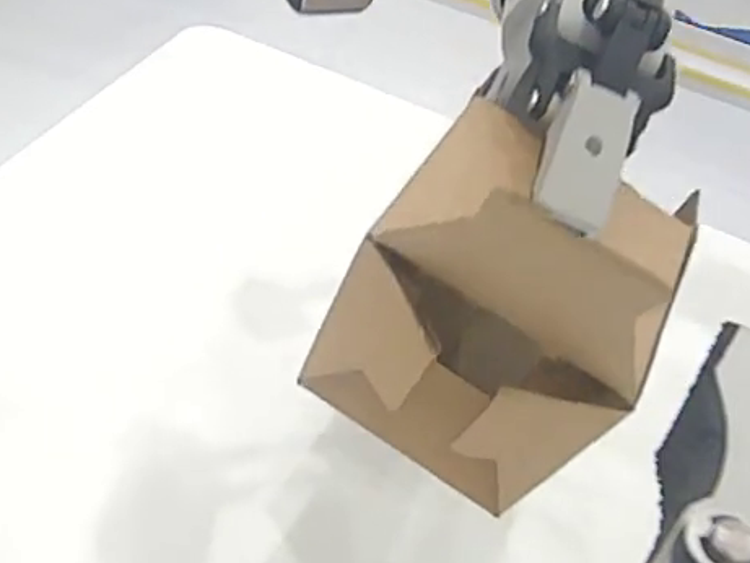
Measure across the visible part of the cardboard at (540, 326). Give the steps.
Real span ≈ 8.1 cm
Edges: (367, 240), (645, 379)
Span in the image = √((645 − 367)² + (379 − 240)²) = 311 px
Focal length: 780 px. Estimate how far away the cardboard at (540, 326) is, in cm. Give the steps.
Distance from the camera = focal length × real span ÷ span in the image = 780 × 8.1 ÷ 311 = 20.3 cm
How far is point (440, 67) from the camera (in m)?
2.349
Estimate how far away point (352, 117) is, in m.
0.601
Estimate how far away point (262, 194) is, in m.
0.492
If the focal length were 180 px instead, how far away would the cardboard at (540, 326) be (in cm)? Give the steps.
Distance from the camera = focal length × real span ÷ span in the image = 180 × 8.1 ÷ 311 = 4.7 cm
